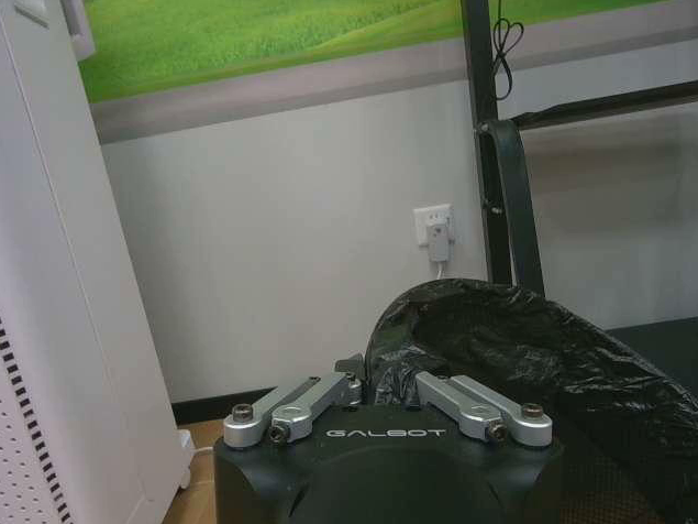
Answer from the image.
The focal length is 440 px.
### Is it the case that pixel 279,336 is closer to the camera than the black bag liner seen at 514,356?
No.

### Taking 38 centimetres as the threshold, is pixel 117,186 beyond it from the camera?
Yes.

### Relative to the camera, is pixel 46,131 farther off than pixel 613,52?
No.

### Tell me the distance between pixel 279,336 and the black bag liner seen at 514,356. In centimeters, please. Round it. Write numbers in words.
Eighty centimetres.

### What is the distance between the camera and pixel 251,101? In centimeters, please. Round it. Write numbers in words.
Ninety-two centimetres.

